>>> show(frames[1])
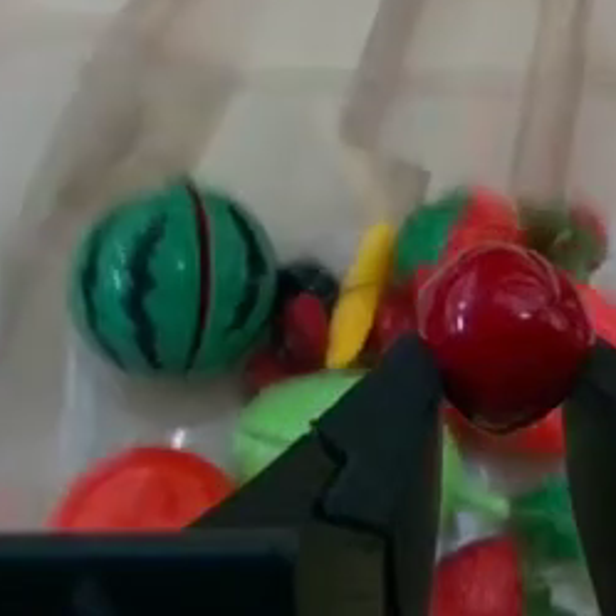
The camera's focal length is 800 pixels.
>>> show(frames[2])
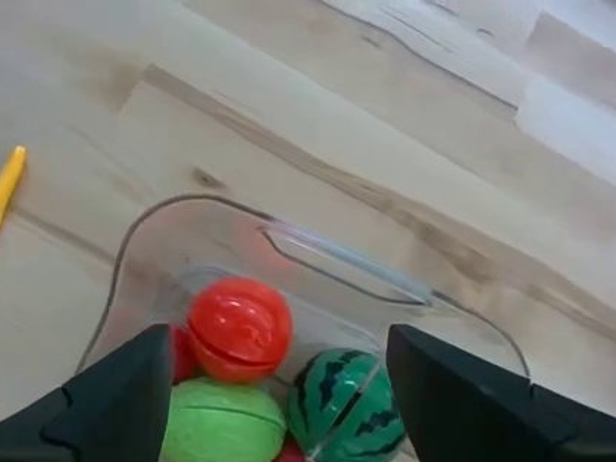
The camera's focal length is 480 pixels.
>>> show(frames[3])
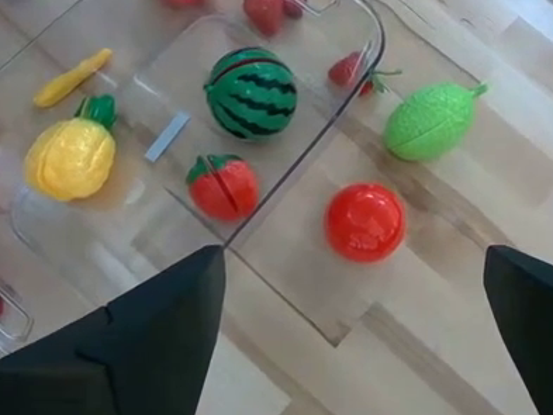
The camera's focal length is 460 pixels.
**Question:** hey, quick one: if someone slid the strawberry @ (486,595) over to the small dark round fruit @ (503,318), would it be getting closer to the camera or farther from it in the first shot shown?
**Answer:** Closer

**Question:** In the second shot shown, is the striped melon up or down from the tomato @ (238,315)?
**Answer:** Down

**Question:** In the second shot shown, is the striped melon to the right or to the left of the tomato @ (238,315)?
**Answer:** Right

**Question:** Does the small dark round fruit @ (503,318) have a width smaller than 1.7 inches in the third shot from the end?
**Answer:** Yep

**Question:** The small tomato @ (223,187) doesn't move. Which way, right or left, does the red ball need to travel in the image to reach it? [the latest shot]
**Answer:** Left

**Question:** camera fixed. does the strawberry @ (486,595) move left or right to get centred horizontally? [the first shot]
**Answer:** Left

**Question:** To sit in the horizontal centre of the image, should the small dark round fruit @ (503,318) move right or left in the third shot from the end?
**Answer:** Left

